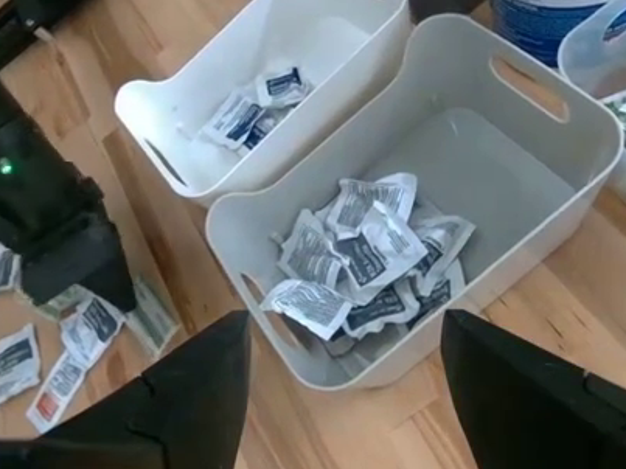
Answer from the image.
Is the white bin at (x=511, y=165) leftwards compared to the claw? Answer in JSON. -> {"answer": false}
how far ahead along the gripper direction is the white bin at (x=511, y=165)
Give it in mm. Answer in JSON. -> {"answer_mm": 220}
